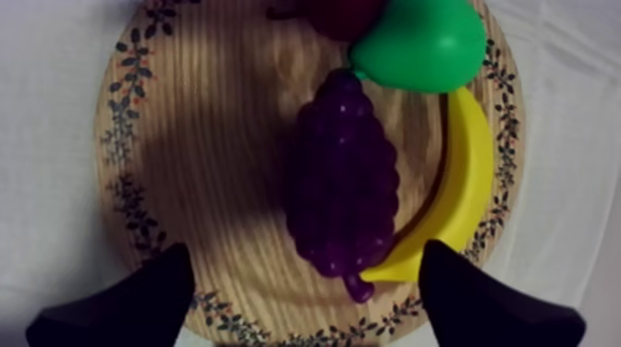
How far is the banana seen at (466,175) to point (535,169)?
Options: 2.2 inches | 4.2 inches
4.2 inches

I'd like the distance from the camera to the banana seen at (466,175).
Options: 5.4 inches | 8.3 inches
8.3 inches

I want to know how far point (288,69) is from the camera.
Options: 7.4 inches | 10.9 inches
7.4 inches

